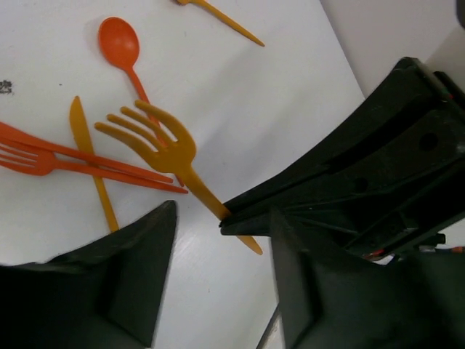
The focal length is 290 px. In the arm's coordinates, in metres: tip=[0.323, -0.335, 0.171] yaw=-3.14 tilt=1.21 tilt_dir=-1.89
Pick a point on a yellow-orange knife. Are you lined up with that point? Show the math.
Yellow-orange knife: at (227, 19)
Going straight down, the gripper lands at: (119, 220)
Error right in the picture ≈ 0.111 m
Error up in the picture ≈ 0.270 m
Picture right, in the arm's axes = (cos(yaw), sin(yaw)) = (cos(-3.14), sin(-3.14)) = (-1.000, -0.002)
Picture up, in the arm's axes = (-sin(yaw), cos(yaw)) = (0.002, -1.000)
Move = error right × picture right + error up × picture up = 0.111 × (-1.000, -0.002) + 0.270 × (0.002, -1.000) = (-0.110, -0.270) m
Goal = tip + move = (0.323, -0.335) + (-0.110, -0.270) = (0.213, -0.605) m
Distance to move = √((-0.110)² + (-0.270)²) = 0.292 m
Lined up (within 0.02 m)? 0.292 ≥ 0.02, so no
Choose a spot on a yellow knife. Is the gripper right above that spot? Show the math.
Yellow knife: at (78, 123)
Going straight down, the gripper lands at: (119, 220)
Error right in the picture ≈ -0.045 m
Error up in the picture ≈ 0.083 m
Picture right, in the arm's axes = (cos(yaw), sin(yaw)) = (cos(-3.14), sin(-3.14)) = (-1.000, -0.002)
Picture up, in the arm's axes = (-sin(yaw), cos(yaw)) = (0.002, -1.000)
Move = error right × picture right + error up × picture up = -0.045 × (-1.000, -0.002) + 0.083 × (0.002, -1.000) = (0.045, -0.083) m
Goal = tip + move = (0.323, -0.335) + (0.045, -0.083) = (0.368, -0.418) m
Distance to move = √(0.045² + (-0.083)²) = 0.094 m
Lined up (within 0.02 m)? 0.094 ≥ 0.02, so no
